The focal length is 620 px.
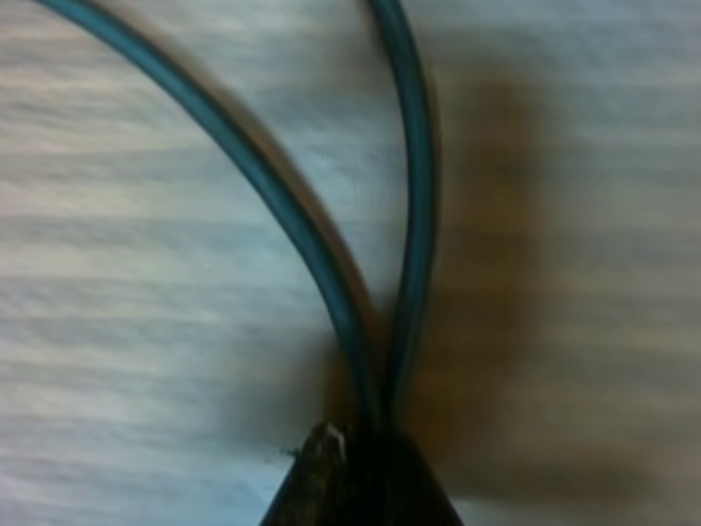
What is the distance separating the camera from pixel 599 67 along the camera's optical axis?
0.082 meters

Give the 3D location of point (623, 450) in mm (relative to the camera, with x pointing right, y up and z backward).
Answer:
(42, -29, -94)

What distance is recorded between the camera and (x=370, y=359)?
94 millimetres

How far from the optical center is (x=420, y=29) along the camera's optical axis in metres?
0.084

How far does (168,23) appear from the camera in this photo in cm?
8.8

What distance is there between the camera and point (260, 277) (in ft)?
0.311

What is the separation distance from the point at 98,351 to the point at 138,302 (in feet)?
0.036

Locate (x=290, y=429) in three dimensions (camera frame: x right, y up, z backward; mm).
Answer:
(-9, -26, -100)

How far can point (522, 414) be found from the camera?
0.095 m

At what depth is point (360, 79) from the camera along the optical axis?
8.6cm

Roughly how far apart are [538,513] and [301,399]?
42 mm

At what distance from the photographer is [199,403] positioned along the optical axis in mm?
101

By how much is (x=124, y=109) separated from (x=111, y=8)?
0.56 inches

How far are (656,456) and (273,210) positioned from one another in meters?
0.069

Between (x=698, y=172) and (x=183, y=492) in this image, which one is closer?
(x=698, y=172)

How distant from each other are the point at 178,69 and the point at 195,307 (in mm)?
36

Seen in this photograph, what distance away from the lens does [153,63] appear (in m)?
0.089

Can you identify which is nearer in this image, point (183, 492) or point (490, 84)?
point (490, 84)

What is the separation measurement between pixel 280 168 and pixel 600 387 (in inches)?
2.29

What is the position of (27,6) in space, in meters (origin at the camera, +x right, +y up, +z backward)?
(-0.047, 0.037, -0.090)
